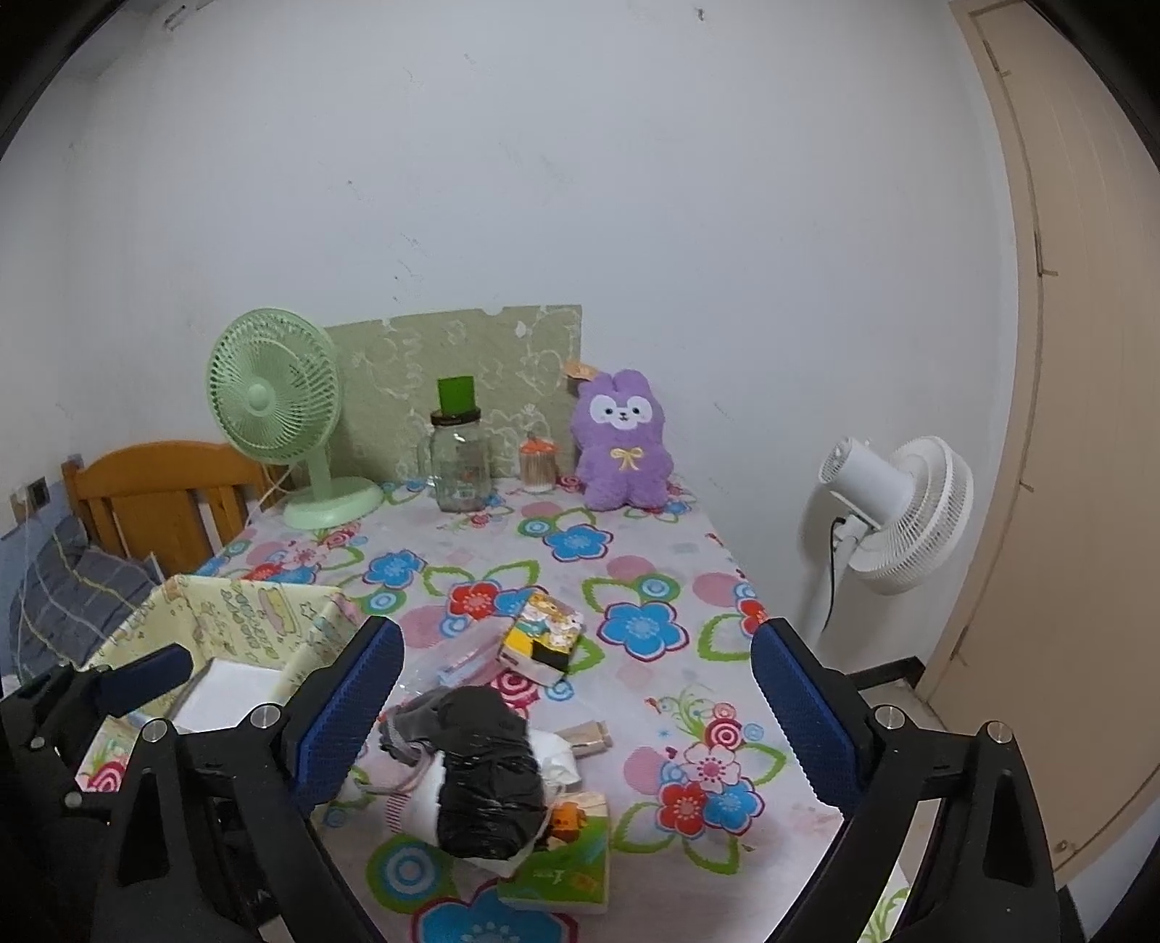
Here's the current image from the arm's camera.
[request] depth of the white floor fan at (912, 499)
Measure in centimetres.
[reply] Somewhere near 57.2 centimetres.
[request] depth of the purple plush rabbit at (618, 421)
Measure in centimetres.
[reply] Somewhere near 62.2 centimetres.
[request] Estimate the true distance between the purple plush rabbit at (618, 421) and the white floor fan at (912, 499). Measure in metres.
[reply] roughly 0.498 metres
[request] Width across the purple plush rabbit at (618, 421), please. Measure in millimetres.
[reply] Around 119 millimetres, I'd say.
